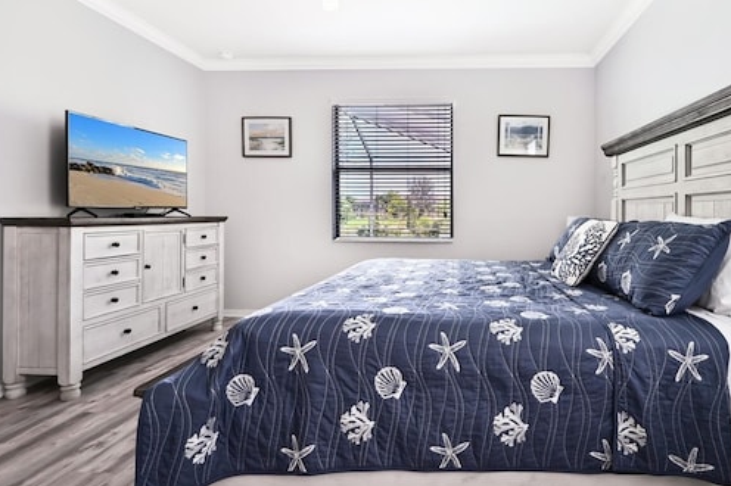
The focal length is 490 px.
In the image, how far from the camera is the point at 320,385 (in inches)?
57.0

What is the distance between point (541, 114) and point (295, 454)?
4.01 m

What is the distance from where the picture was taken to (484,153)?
4.59 m

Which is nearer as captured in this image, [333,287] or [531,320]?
[531,320]

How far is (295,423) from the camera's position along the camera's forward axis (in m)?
1.45

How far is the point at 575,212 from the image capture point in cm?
446

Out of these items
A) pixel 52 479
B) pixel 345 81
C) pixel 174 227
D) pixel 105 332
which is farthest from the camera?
pixel 345 81

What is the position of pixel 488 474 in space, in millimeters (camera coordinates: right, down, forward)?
(360, 677, 1408)

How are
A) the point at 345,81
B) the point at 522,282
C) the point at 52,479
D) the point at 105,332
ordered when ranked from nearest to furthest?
the point at 52,479 → the point at 522,282 → the point at 105,332 → the point at 345,81

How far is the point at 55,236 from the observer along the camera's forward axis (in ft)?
9.16

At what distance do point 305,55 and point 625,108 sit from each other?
2.80 m

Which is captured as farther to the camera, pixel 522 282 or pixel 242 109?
pixel 242 109

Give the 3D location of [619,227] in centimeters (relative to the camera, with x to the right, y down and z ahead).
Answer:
(120, -7, 228)

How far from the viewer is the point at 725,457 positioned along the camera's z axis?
52.4 inches

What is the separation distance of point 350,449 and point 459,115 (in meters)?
3.78

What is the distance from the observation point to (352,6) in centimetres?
358

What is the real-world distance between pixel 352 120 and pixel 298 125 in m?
0.53

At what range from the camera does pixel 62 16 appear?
328 centimetres

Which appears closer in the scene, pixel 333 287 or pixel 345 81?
pixel 333 287

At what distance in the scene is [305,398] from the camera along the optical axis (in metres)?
1.45

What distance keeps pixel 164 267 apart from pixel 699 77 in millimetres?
3572

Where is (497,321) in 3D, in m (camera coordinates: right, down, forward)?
(0.41, 0.24, 1.49)

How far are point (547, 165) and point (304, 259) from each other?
247cm
